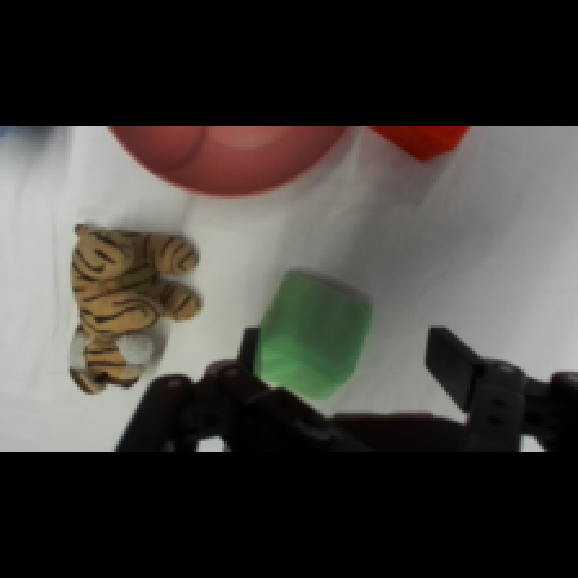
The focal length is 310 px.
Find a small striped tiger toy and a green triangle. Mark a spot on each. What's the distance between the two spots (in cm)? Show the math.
Small striped tiger toy: at (122, 303), depth ≈ 21.9 cm
Green triangle: at (313, 334), depth ≈ 22.6 cm
Gap in the image plane ≈ 13.6 cm
Depth gap = 22.6 − 21.9 = 0.7 cm
Total distance = √(gap in the image plane² + depth gap²) = √(13.6² + 0.7²) = 13.6 cm
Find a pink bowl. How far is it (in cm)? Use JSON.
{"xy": [225, 156], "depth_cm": 23.7}
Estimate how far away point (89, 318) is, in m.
0.223
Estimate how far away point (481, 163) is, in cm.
23.4
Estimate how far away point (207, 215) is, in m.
0.257
